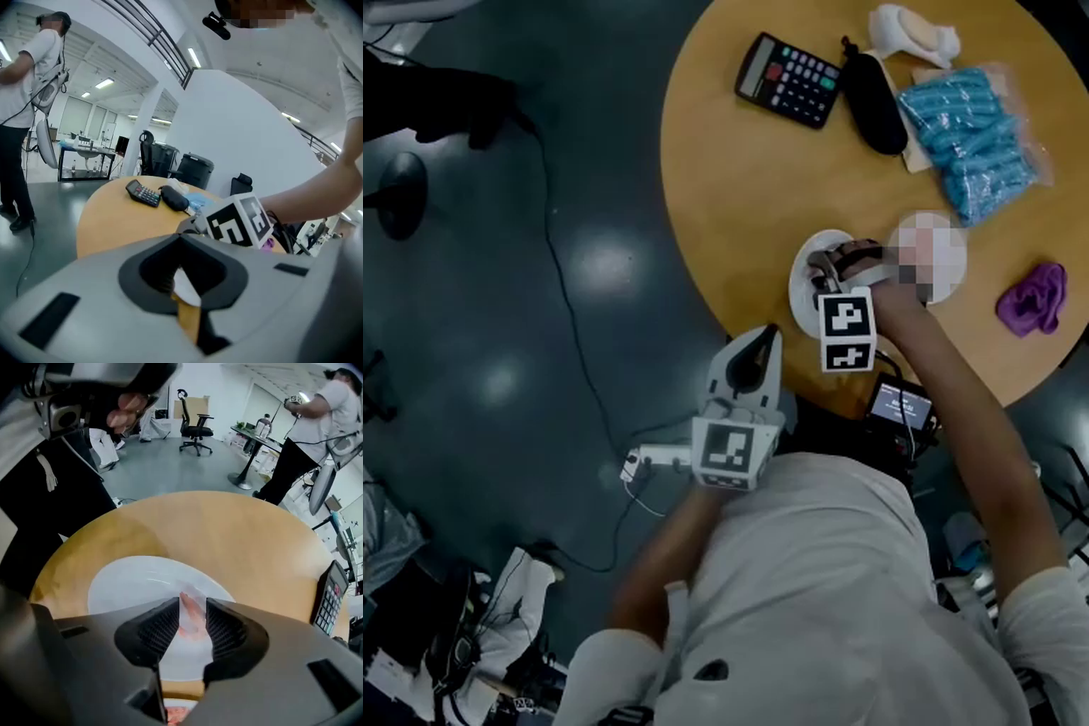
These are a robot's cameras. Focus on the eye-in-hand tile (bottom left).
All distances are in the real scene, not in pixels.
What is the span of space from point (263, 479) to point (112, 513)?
2.432 metres

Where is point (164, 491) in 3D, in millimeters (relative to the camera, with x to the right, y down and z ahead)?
(-216, -636, 1206)

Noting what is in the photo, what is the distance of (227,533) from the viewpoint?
5.81 inches

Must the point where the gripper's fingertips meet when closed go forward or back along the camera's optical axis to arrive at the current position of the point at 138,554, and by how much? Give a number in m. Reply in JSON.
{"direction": "forward", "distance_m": 0.026}

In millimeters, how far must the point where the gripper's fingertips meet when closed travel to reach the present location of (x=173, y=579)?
24

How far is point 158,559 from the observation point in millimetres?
117

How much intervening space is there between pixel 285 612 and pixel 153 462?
210.5 centimetres

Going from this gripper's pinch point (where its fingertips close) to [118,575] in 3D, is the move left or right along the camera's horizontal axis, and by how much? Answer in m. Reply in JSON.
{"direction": "left", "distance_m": 0.077}

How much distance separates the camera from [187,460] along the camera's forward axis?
5.064 feet

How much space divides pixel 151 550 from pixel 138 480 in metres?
1.541

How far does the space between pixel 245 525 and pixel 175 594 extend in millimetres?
146

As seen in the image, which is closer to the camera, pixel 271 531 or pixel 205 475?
pixel 271 531

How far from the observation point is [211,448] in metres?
1.806

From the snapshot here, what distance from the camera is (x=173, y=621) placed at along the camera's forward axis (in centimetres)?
9.3

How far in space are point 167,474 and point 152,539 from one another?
155.1cm

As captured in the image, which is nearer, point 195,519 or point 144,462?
point 195,519

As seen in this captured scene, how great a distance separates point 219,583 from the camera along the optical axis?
11.9 centimetres

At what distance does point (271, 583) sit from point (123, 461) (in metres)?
2.437

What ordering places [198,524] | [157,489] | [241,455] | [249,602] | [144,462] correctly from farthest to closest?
1. [241,455]
2. [144,462]
3. [157,489]
4. [198,524]
5. [249,602]

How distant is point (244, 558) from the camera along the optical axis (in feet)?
0.433

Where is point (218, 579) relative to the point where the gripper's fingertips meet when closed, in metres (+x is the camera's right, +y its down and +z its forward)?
(0.039, -0.012, 0.015)

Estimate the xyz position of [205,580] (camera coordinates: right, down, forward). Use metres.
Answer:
(0.025, 0.039, 0.108)

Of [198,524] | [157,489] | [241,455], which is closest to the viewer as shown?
[198,524]

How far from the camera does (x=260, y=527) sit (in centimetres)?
15.5

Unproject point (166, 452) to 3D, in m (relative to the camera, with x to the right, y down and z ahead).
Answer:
(-0.331, -1.729, 1.675)

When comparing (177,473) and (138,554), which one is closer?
(138,554)

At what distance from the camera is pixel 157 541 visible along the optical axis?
0.140 meters
